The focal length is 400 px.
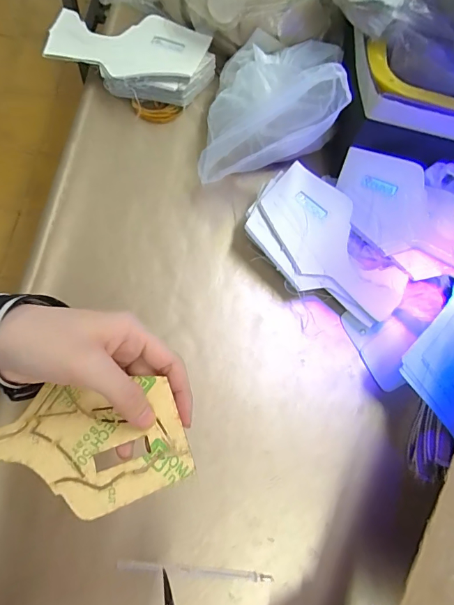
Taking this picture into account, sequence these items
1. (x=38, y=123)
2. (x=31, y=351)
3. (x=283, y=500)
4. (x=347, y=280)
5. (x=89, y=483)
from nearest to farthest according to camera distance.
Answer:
(x=31, y=351) < (x=89, y=483) < (x=283, y=500) < (x=347, y=280) < (x=38, y=123)

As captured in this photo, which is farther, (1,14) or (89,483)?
(1,14)

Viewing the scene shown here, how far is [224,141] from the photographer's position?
37.9 centimetres

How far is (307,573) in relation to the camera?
338 mm

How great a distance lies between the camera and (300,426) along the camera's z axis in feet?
1.198

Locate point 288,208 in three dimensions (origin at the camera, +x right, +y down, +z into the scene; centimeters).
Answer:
(6.1, -9.3, 40.0)

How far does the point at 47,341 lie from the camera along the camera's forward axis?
222 mm

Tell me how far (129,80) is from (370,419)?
16.06 inches

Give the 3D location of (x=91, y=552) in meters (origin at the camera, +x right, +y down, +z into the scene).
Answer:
(-0.109, 0.202, 0.325)

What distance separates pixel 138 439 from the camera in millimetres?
251

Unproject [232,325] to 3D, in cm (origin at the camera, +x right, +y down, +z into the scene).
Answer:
(0.5, 2.2, 39.0)

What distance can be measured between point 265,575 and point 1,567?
0.695ft

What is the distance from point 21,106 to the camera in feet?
3.919

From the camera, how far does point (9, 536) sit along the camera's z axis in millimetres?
325

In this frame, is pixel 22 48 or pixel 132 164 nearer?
pixel 132 164

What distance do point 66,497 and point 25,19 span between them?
4.695ft

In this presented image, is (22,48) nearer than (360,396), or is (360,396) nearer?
(360,396)

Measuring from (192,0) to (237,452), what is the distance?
1.417 ft

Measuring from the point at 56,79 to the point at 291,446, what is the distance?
1278 millimetres

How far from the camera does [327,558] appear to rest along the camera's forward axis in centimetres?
34.4

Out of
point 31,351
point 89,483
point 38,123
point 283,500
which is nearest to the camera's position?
point 31,351

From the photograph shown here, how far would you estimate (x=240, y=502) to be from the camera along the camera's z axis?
0.348 metres

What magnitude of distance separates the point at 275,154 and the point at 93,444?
30.3 cm
